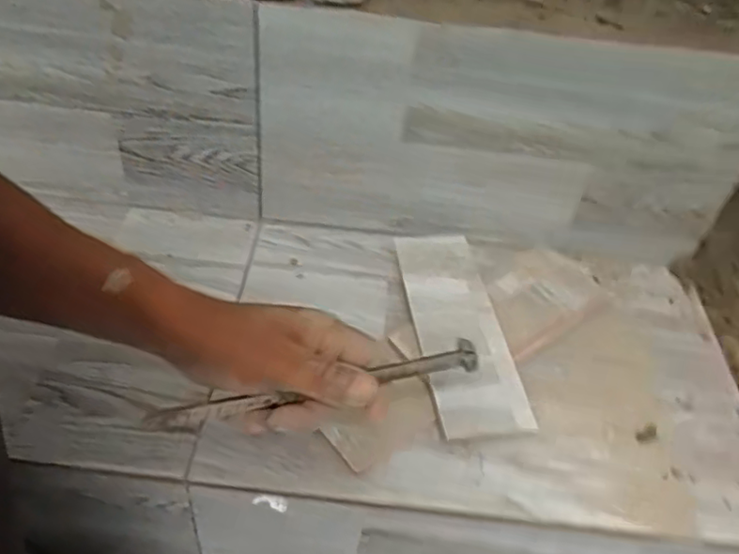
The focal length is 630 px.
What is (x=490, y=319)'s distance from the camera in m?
0.486

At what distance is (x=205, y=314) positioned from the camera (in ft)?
1.169

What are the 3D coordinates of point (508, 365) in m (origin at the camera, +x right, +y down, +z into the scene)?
(0.102, 0.065, 0.467)

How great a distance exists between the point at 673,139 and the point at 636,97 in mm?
56

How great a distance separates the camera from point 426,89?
481mm

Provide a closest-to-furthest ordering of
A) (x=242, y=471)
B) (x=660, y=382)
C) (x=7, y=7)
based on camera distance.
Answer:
(x=242, y=471) < (x=7, y=7) < (x=660, y=382)

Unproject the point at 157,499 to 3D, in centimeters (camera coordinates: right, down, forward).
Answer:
(-14.3, 14.9, 42.2)

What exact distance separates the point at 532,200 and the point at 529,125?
0.082m

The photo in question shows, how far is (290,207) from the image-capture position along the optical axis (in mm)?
571

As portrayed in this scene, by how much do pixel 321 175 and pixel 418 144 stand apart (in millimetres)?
89

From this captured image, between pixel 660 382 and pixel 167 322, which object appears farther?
pixel 660 382

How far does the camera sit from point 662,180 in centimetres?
53.0

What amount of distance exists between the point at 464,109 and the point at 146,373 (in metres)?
0.313

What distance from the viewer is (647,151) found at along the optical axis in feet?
1.674

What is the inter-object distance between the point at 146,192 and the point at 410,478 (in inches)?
13.54

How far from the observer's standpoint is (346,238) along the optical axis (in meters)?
0.579

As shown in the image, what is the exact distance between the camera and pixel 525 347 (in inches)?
19.99

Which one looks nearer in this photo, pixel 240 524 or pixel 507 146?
pixel 240 524

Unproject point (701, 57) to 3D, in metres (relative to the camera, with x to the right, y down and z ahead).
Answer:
(0.234, -0.154, 0.448)

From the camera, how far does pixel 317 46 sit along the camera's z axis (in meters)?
0.459

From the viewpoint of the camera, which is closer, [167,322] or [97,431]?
[167,322]

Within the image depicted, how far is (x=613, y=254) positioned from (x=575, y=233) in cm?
4.3

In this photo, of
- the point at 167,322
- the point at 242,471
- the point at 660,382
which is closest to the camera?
the point at 167,322
